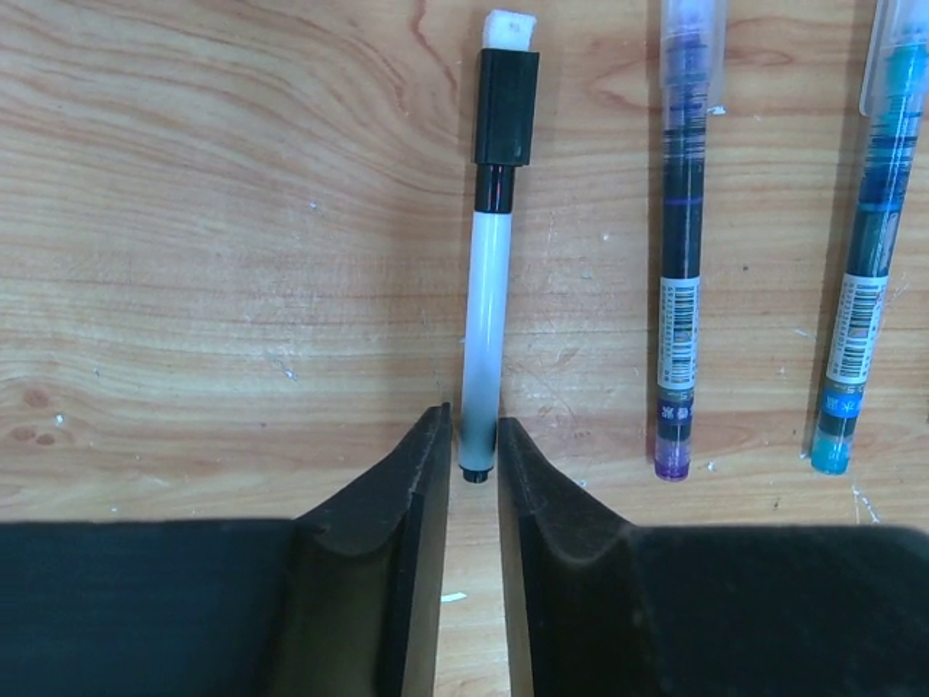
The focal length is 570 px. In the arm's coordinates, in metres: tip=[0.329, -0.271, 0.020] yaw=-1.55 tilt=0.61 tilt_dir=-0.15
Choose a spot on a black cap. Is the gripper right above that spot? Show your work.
Black cap: pixel (508, 71)
Going straight down, the gripper lands at: (470, 423)
Error right in the image: about 0.006 m
Error up in the image: about 0.084 m
Image right, in the arm's axes = (cos(yaw), sin(yaw)) = (cos(-1.55), sin(-1.55)) = (0.021, -1.000)
Image up, in the arm's axes = (-sin(yaw), cos(yaw)) = (1.000, 0.021)
Move = error right * image right + error up * image up = 0.006 * (0.021, -1.000) + 0.084 * (1.000, 0.021) = (0.084, -0.004) m
Goal = tip + move = (0.329, -0.271) + (0.084, -0.004) = (0.413, -0.275) m
Distance to move = sqrt(0.084^2 + (-0.004)^2) = 0.084 m
Lined up (within 0.02 m)? 0.084 >= 0.02, so no
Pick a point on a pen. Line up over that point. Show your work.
Pen: pixel (894, 71)
Going straight down, the gripper lands at: (470, 423)
Error right in the image: about 0.094 m
Error up in the image: about 0.087 m
Image right, in the arm's axes = (cos(yaw), sin(yaw)) = (cos(-1.55), sin(-1.55)) = (0.021, -1.000)
Image up, in the arm's axes = (-sin(yaw), cos(yaw)) = (1.000, 0.021)
Move = error right * image right + error up * image up = 0.094 * (0.021, -1.000) + 0.087 * (1.000, 0.021) = (0.089, -0.092) m
Goal = tip + move = (0.329, -0.271) + (0.089, -0.092) = (0.418, -0.363) m
Distance to move = sqrt(0.089^2 + (-0.092)^2) = 0.128 m
Already lined up (within 0.02 m)? 0.128 >= 0.02, so no
